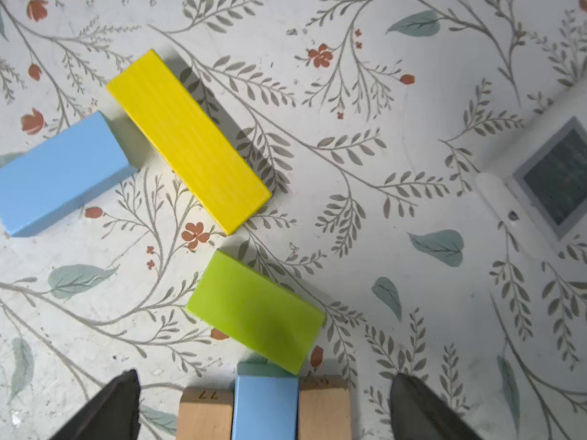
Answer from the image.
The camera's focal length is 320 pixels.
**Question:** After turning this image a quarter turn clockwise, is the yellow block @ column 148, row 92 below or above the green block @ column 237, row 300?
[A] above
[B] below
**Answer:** [A] above

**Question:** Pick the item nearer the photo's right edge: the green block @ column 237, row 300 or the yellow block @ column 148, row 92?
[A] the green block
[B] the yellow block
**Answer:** [A] the green block

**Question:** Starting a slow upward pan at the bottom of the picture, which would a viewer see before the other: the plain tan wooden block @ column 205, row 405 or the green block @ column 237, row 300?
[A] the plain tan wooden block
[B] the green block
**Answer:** [A] the plain tan wooden block

